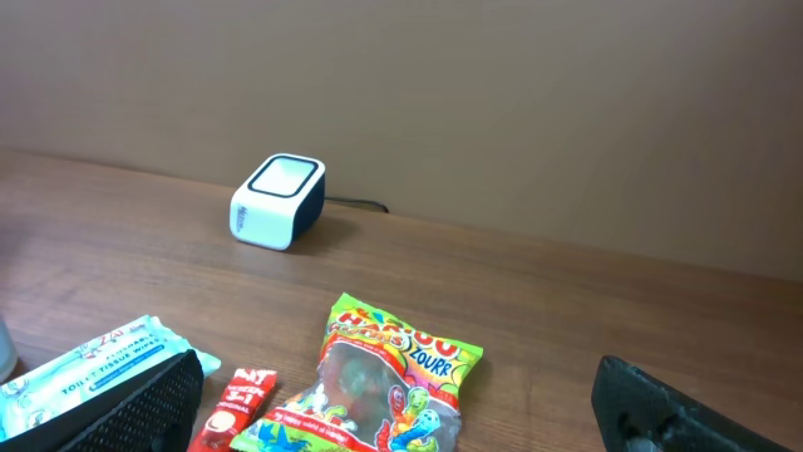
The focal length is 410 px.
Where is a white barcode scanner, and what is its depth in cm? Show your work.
Location: (277, 200)
Opposite edges: (238, 190), (320, 210)
Apparent span = sqrt((320 - 238)**2 + (210 - 190)**2) = 84 px
Physical span ~ 10.9 cm
Depth = focal length * physical span / apparent span = 410 * 10.9 / 84 = 53.2 cm
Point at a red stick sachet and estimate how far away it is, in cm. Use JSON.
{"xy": [252, 383], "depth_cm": 30.6}
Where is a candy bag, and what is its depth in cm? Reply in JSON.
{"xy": [378, 407], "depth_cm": 27.5}
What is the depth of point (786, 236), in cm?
55.6
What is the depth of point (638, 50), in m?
0.495
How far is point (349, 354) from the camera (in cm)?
29.8
